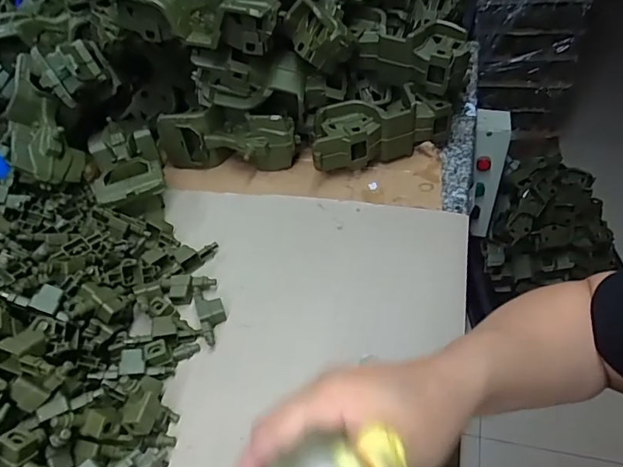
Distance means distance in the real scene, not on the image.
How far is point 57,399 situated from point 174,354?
10.4 cm

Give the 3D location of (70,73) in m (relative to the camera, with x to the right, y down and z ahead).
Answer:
(-0.268, -0.178, 0.540)

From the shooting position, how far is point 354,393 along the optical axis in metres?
0.228

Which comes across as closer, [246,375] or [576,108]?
[246,375]

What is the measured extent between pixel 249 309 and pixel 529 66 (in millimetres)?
1594

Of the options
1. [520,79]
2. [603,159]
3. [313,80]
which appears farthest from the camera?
[603,159]

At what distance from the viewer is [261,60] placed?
1.745 ft

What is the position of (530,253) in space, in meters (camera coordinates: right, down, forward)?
(0.524, 0.048, 1.106)

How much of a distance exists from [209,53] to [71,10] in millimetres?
235

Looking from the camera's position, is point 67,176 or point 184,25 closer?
point 184,25

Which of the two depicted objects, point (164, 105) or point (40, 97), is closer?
point (40, 97)

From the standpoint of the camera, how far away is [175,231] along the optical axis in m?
0.539

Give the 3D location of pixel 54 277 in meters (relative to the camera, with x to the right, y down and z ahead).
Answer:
(-0.236, 0.041, 0.441)

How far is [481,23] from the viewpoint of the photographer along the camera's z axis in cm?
140.4

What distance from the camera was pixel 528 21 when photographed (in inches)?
60.36

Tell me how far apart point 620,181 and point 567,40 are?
64.5 centimetres

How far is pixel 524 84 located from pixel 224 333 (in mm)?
1604

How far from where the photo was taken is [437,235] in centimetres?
51.4

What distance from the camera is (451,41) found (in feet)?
1.835

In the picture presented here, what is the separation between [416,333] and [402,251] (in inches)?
4.16

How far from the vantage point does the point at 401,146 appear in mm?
596

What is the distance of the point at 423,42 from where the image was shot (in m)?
0.558

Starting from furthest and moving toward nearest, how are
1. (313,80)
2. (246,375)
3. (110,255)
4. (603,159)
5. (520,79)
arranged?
(603,159), (520,79), (313,80), (110,255), (246,375)
